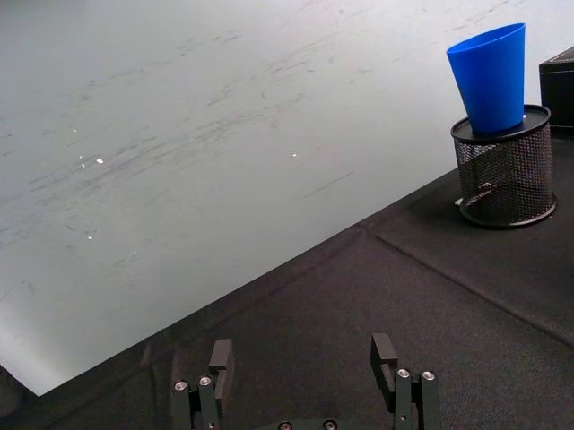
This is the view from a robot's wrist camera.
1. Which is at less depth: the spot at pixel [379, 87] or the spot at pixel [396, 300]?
That's the spot at pixel [396, 300].
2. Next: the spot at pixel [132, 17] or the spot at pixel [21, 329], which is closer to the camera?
The nearer one is the spot at pixel [132, 17].
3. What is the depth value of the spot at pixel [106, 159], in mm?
Its depth is about 602 millimetres.
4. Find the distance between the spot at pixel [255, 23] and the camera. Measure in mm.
Looks like 605 millimetres.
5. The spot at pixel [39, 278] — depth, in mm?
630 millimetres from the camera.
